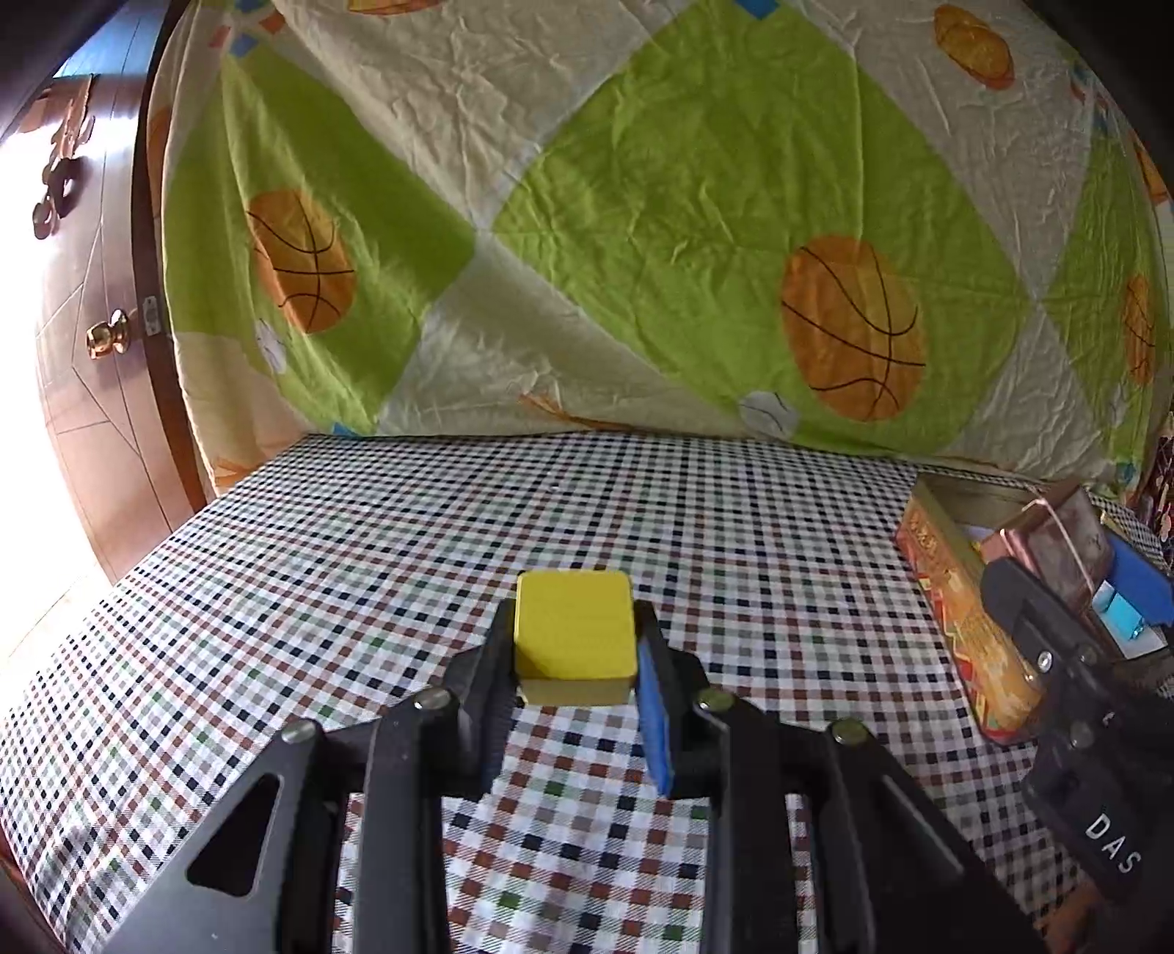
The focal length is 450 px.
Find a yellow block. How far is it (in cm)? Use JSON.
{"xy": [572, 617], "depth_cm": 10.4}
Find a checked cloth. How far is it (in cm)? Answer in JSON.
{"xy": [328, 588], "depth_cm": 24.3}
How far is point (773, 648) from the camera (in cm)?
20.0
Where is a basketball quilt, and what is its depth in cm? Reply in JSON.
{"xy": [878, 227], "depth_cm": 25.2}
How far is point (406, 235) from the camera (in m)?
0.327
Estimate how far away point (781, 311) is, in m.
0.308
